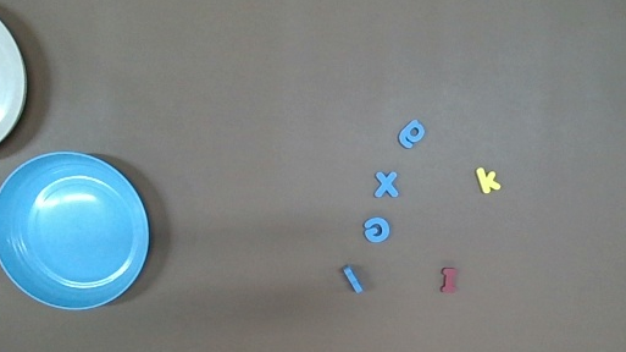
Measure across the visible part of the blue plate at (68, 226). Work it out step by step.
Real size ≈ 19.8 cm
Opposite edges: (69, 152), (69, 308)
Apparent size = 308 - 152 = 156 px
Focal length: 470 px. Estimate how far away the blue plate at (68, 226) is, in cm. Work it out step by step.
Depth = focal length × real size / apparent size = 470 × 19.8 / 156 = 59.7 cm
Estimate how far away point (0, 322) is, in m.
0.626
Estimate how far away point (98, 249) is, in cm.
60.6
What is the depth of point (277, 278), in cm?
61.4
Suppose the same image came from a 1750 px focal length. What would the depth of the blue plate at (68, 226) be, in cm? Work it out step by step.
Depth = focal length × real size / apparent size = 1750 × 19.8 / 156 = 222.1 cm
